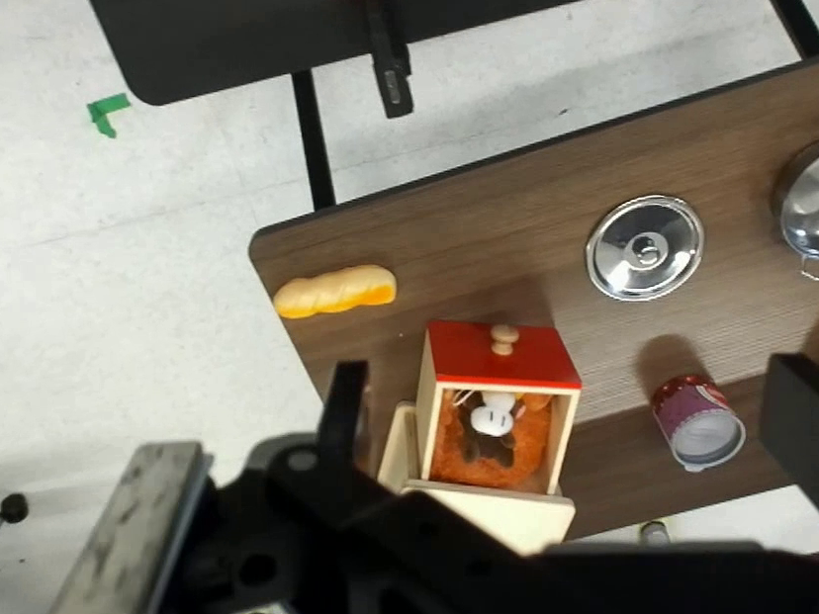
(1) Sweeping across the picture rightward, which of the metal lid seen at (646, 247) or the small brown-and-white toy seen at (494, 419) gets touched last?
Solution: The metal lid.
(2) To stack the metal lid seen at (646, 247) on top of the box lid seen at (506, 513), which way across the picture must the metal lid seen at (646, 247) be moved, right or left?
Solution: Left.
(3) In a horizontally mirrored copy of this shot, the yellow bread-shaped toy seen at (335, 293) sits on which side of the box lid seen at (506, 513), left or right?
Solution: Right.
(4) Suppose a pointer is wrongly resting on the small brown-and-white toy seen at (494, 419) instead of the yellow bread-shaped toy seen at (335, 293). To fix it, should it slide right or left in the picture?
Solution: Left.
